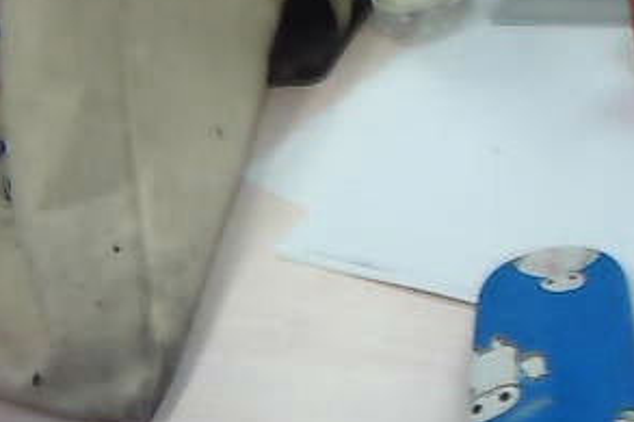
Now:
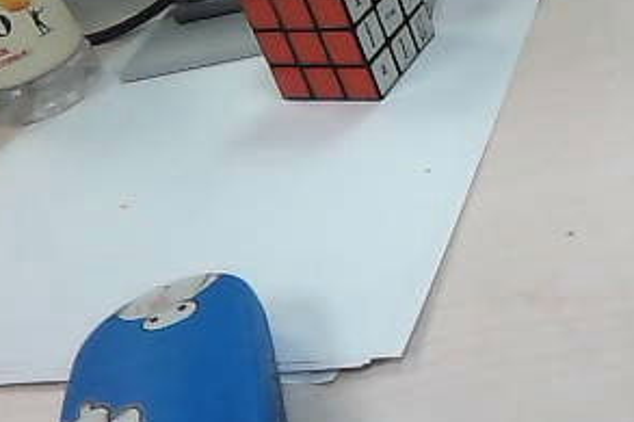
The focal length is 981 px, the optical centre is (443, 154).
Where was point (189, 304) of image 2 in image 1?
[578, 275]
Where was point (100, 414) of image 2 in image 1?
[510, 352]
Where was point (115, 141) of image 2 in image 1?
[486, 82]
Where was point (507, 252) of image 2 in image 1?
out of view
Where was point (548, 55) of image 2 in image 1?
out of view
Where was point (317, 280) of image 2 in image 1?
out of view
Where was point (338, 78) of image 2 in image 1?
out of view
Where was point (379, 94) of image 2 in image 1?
out of view
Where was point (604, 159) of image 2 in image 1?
out of view
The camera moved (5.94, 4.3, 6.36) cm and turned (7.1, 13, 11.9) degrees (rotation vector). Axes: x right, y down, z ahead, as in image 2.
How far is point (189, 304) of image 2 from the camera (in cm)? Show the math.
In image 1: (578, 275)
Lens distortion: small
Corrected for the turn = (578, 275) rotated by (-7.1, -13, -11.9) degrees = (391, 391)
Disparity in x = 391 - 189 = 202 px
Pixels from centre = 391 - 443 = -52 px
Depth = (focal length × move right - pixels from centre × move ahead) / disparity = (981 × 5.94 - (-52) × 6.36) / 202 = (5827.14 - (-330.72)) / 202 = 6157.86 / 202 = 30.5 cm
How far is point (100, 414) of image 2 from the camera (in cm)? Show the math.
In image 1: (510, 352)
Lens distortion: small
Corrected for the turn = (510, 352) rotated by (-7.1, -13, -11.9) degrees = (340, 488)
Disparity in x = 340 - 100 = 240 px
Pixels from centre = 340 - 443 = -103 px
Depth = (focal length × move right - pixels from centre × move ahead) / disparity = (981 × 5.94 - (-103) × 6.36) / 240 = (5827.14 - (-655.08)) / 240 = 6482.22 / 240 = 27.0 cm
